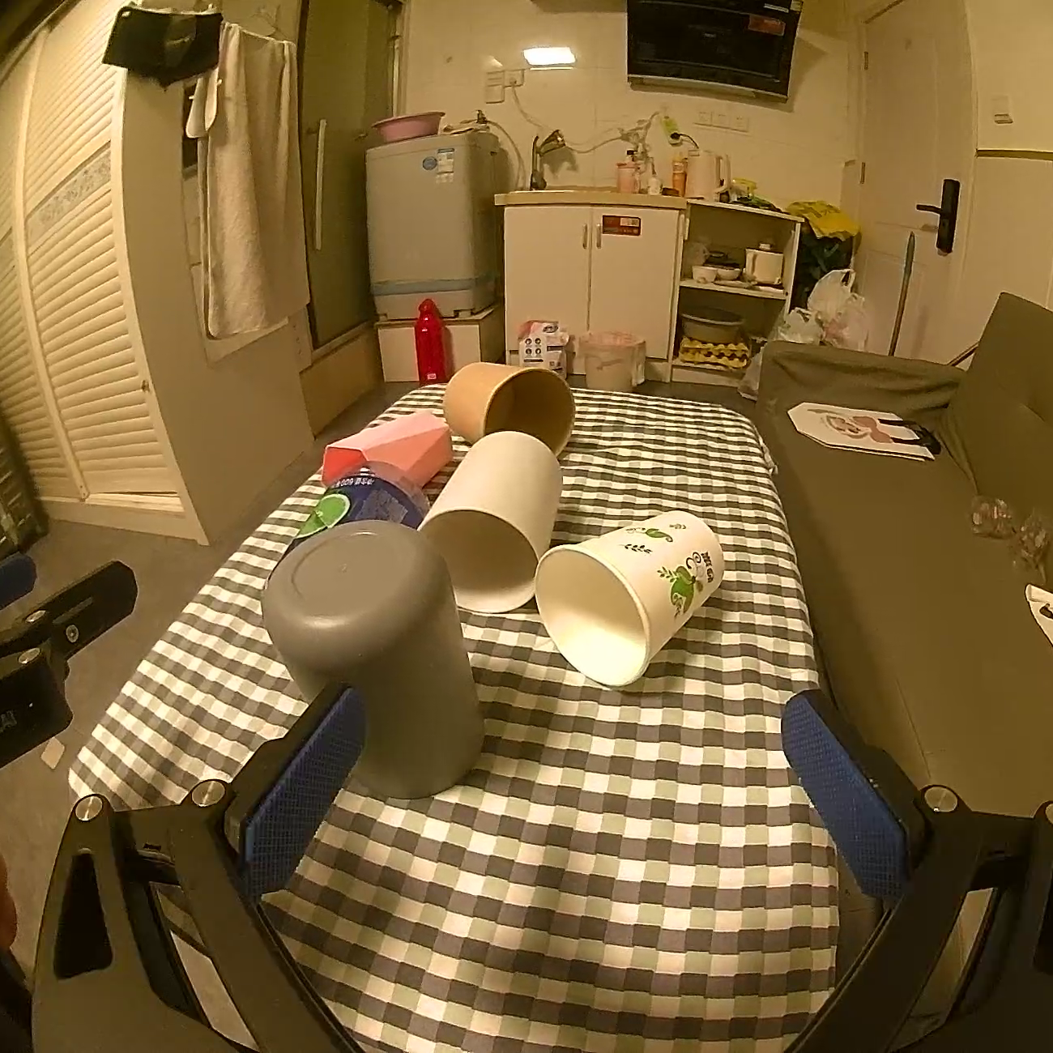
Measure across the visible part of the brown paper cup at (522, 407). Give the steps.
Actual size ≈ 11.3 cm
Edges: (443, 398), (574, 413)
Size in the image = √((574 − 443)² + (413 − 398)²) = 132 px
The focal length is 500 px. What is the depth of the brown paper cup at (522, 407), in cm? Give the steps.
Depth = focal length × actual size / size in the image = 500 × 11.3 / 132 = 42.8 cm
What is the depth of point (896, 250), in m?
1.353
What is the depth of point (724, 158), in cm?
155.0
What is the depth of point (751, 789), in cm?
19.0
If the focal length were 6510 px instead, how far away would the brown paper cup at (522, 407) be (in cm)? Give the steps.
Depth = focal length × actual size / size in the image = 6510 × 11.3 / 132 = 557.3 cm
